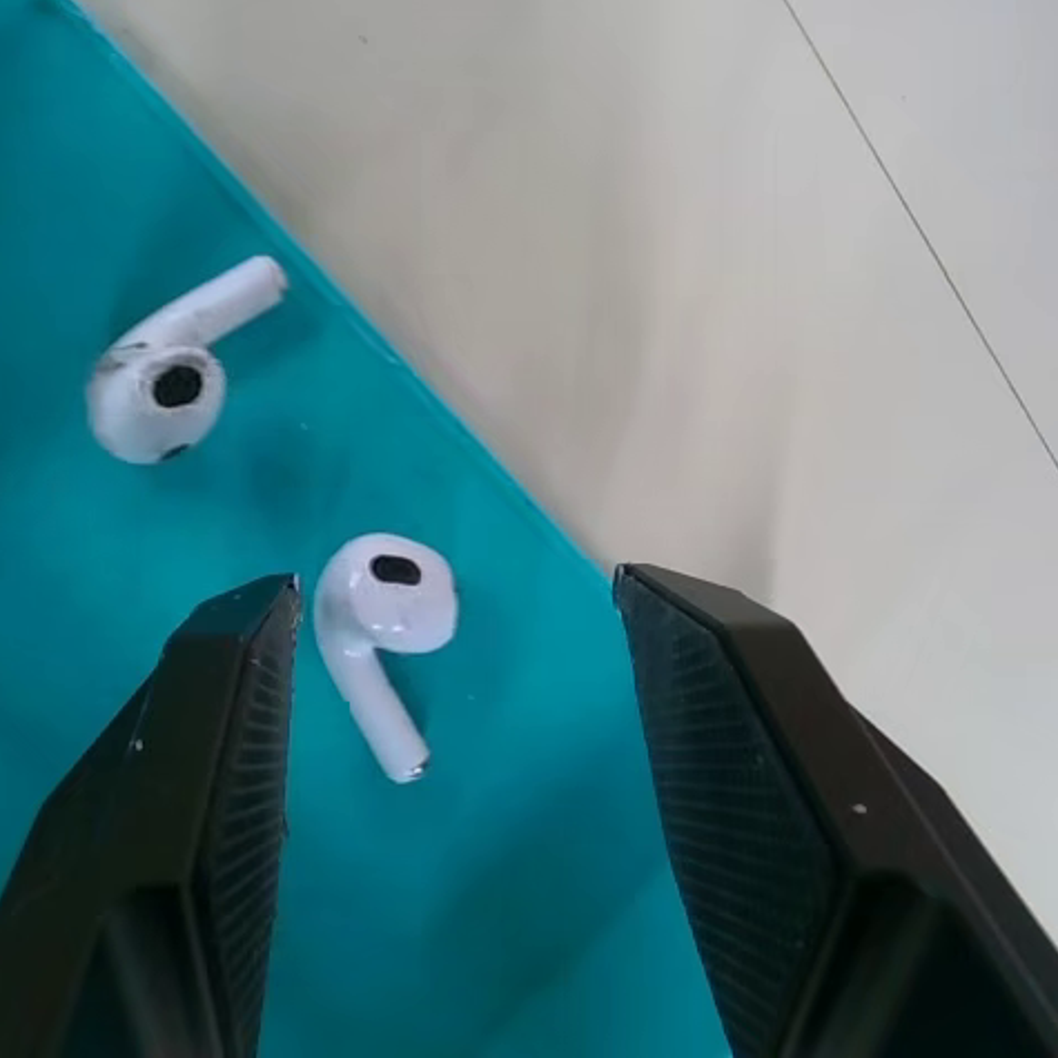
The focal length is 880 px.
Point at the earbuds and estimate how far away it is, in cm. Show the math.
Pixel: (377, 611)
Endpoints: (360, 732), (400, 538)
Span in the image = √((400 − 360)² + (732 − 538)²) = 198 px
Physical span ≈ 3.3 cm
Depth = focal length × physical span ÷ span in the image = 880 × 3.3 ÷ 198 = 14.7 cm
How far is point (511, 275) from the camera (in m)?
0.170
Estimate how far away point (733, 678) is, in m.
0.070
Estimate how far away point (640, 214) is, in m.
0.177
